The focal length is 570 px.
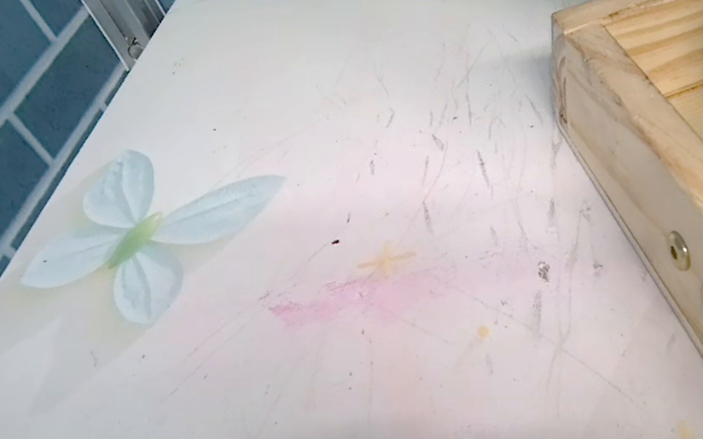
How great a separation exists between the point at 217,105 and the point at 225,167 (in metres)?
0.06

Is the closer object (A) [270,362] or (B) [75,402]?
(A) [270,362]

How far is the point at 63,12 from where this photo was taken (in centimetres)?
46.0

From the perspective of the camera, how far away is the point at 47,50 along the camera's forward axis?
45.0cm

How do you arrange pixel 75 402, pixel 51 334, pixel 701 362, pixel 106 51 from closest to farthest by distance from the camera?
pixel 701 362 < pixel 75 402 < pixel 51 334 < pixel 106 51

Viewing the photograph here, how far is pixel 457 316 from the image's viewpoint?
8.20 inches

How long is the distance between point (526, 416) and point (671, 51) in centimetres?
15.8

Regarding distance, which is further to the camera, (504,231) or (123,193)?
(123,193)

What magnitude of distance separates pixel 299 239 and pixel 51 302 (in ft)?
0.36

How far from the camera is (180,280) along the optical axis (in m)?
0.27

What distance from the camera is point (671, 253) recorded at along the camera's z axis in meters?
0.17

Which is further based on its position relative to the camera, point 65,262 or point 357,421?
point 65,262

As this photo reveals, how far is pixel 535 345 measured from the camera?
188 millimetres

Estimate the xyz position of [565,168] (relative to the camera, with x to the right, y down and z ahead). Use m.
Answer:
(0.093, -0.020, 0.236)

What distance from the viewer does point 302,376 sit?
21.7cm

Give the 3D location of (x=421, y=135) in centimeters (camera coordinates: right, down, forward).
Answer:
(3.6, -3.7, 28.2)

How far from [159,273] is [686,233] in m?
0.22

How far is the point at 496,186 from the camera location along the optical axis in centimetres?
24.4

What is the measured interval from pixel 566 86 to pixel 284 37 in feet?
0.70

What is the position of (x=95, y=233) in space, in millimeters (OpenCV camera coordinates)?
(-114, 8, 314)

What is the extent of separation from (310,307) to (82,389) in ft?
0.30

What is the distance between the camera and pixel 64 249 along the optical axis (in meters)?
0.31

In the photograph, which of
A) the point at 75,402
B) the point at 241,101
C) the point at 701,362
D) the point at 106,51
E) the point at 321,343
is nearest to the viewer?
the point at 701,362
